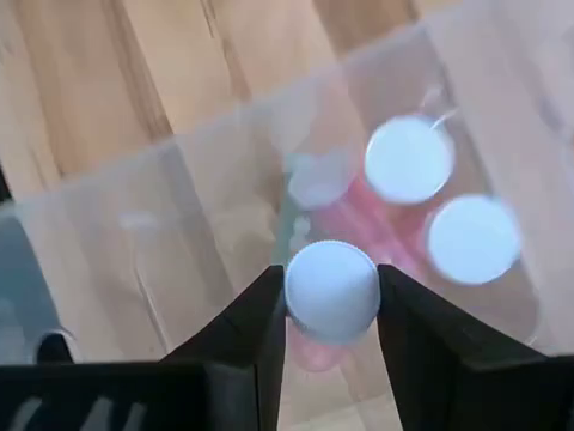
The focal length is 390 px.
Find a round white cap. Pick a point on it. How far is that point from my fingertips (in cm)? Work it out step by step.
Where the fingertips would meet: at (336, 282), depth ~ 10.9 cm
Round white cap: at (331, 273), depth ~ 9.6 cm
Forward = object depth - fingertip depth = 9.6 - 10.9 = -1.3 cm
Right of the fingertips ~ -0.2 cm
Down from the fingertips ~ -0.4 cm
Distance = sqrt(forward**2 + right**2 + down**2) = sqrt((-1.3)**2 + (-0.2)**2 + (-0.4)**2) = 1.4 cm
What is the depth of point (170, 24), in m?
0.19
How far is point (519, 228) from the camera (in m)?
0.17
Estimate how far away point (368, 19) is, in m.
0.18
